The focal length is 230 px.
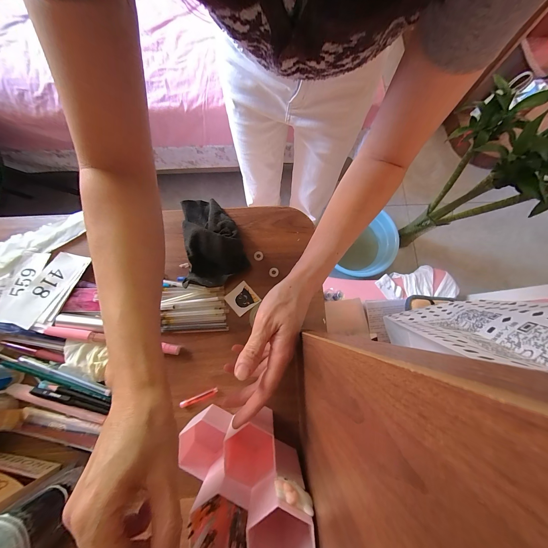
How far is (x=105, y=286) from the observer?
0.216m

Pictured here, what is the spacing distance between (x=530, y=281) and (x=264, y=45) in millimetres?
1647

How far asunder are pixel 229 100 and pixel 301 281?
51.6cm

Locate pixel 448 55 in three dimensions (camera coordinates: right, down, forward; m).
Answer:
(0.146, -0.183, 0.192)

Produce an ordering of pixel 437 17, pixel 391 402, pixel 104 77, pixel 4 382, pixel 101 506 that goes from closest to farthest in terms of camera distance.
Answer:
pixel 391 402 < pixel 101 506 < pixel 437 17 < pixel 104 77 < pixel 4 382

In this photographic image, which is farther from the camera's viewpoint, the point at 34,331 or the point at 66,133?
the point at 66,133

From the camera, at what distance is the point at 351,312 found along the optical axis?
625 mm

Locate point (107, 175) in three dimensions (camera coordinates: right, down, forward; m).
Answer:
(-0.166, -0.098, 0.230)

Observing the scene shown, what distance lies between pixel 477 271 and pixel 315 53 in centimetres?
142.1

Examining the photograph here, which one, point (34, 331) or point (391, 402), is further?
point (34, 331)

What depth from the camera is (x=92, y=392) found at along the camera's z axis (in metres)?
0.304

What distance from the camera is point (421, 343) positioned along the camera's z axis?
17.1 centimetres

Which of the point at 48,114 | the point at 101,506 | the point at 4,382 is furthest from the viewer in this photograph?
the point at 48,114

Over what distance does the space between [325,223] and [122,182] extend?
0.774 ft

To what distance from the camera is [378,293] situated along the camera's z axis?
3.293 ft

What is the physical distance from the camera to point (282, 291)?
24.1 cm

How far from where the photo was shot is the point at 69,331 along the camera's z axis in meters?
0.317

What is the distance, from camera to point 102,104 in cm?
21.0

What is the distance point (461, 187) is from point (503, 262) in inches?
18.44

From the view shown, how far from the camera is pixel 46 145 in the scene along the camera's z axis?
3.121 feet

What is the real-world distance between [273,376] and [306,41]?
33.7 centimetres

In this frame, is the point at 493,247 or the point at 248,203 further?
the point at 493,247

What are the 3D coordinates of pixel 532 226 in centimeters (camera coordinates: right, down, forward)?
(150.1, -27.8, 133.5)
